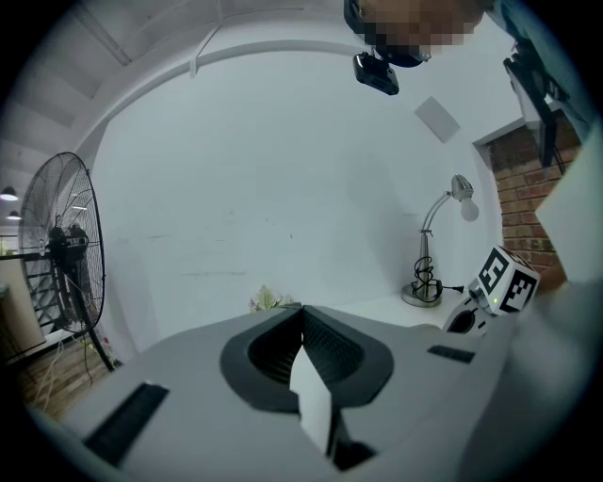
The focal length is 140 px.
Along the viewing direction, how far away is the surface at 380,206? Answer in a sentence.
=> Seen from the camera, the surface at 380,206 lies at a depth of 464mm.
For this image, determine the depth of the surface at 300,145. Answer in a sentence.
=> In this image, the depth of the surface at 300,145 is roughly 445mm.
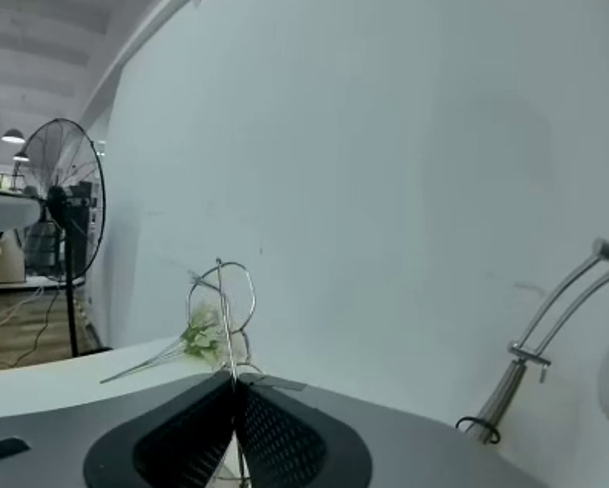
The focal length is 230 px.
Along the viewing direction, how far away is the surface at 390,109? Answer in a sentence.
=> Seen from the camera, the surface at 390,109 lies at a depth of 366mm.
For this image, determine the depth of the surface at 261,92. Answer in a sentence.
=> In this image, the depth of the surface at 261,92 is roughly 495mm.
